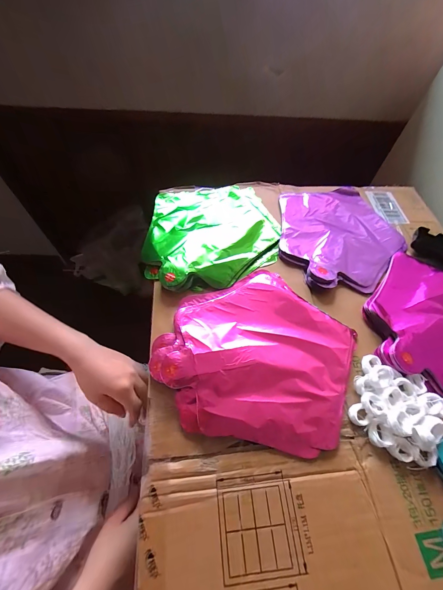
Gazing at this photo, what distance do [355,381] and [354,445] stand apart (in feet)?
0.25

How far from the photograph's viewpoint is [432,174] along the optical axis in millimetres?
772

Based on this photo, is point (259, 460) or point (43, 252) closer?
point (259, 460)

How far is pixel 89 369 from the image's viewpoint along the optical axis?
0.33m

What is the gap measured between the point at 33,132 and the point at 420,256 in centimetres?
110.8

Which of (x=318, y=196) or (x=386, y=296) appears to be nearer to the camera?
(x=386, y=296)

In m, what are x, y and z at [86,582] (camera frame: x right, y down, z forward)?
(-0.150, 0.318, 0.279)

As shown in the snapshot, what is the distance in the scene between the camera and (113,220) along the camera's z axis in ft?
3.21

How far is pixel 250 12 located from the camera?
22.44 inches

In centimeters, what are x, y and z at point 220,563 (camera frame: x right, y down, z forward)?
(-0.1, 26.2, 24.6)

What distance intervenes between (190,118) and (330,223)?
24.29 inches

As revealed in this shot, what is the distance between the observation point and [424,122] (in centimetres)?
70.0

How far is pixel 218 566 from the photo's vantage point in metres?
0.24

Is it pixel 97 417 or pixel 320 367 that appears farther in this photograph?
pixel 97 417

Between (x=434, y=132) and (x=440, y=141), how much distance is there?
30 mm

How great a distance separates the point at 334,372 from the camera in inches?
13.00

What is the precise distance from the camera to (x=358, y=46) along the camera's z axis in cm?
77.3

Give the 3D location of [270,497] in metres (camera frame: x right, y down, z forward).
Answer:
(0.053, 0.220, 0.273)

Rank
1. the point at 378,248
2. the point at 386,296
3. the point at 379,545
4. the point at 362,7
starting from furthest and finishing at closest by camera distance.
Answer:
the point at 362,7 → the point at 378,248 → the point at 386,296 → the point at 379,545

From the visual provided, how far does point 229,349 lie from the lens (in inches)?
13.23

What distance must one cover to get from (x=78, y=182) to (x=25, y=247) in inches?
20.67

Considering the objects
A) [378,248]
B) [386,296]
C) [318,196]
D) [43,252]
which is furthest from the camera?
[43,252]

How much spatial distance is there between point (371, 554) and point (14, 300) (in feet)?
1.67
